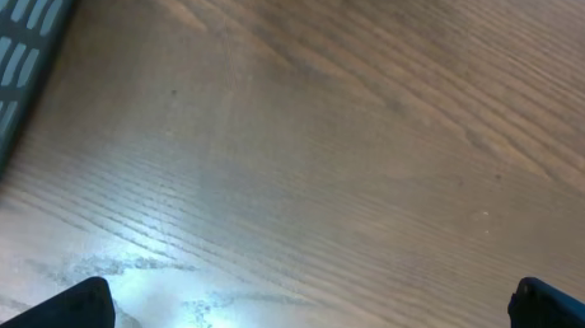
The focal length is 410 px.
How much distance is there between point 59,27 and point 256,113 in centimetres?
15.2

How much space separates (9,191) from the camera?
1.053 feet

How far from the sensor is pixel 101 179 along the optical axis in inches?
12.98

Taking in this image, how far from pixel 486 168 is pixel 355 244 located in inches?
5.57

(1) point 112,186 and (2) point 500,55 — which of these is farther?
(2) point 500,55

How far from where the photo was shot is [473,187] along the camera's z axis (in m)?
0.375

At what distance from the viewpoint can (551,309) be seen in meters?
0.076

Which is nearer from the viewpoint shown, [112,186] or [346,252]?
[112,186]

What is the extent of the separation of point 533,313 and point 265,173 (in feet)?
0.905

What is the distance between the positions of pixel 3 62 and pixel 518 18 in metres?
0.400

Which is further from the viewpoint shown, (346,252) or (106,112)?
(346,252)

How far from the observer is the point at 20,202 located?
323mm

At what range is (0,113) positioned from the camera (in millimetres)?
258

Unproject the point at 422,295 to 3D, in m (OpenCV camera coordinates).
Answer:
(0.120, 0.121, 0.376)

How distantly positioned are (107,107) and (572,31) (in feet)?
1.384

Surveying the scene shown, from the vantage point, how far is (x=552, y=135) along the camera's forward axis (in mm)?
382

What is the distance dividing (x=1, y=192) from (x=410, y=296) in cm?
34.7

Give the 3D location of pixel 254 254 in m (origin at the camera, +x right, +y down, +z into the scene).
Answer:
(-0.031, 0.077, 0.351)

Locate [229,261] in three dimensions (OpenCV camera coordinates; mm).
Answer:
(-52, 81, 349)

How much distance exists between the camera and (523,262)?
15.28 inches

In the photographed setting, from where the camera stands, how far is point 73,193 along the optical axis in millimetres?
327
